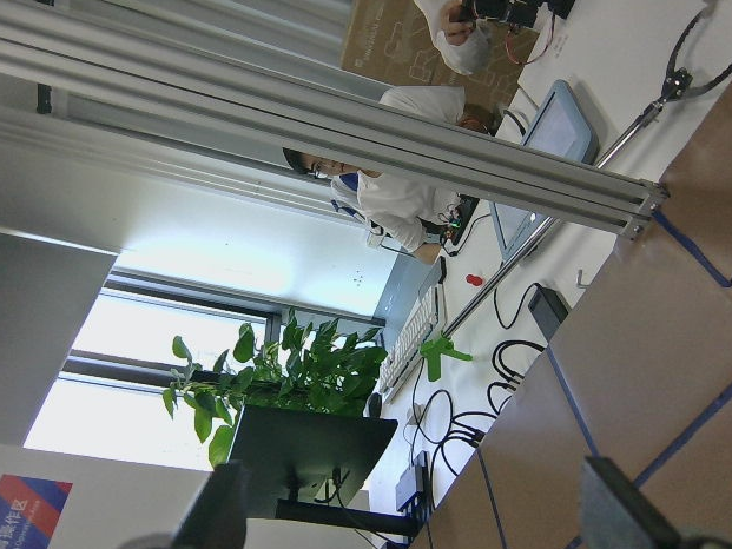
If I'm looking through this camera, how far away is point (120, 490)?
A. 2.532 meters
B. 0.619 meters
C. 1.252 meters
Answer: A
I need to know: is point (510, 305) nearer the camera than point (592, 199) is?
A. Yes
B. No
Answer: B
Please tell me the depth of point (153, 101) as seen from the camera.
A. 0.317 meters
B. 0.511 meters
Answer: B
So how far away from us is point (723, 152) in this picture?
A. 0.544 meters
B. 1.162 meters
C. 2.482 meters
D. 5.299 meters
Answer: A
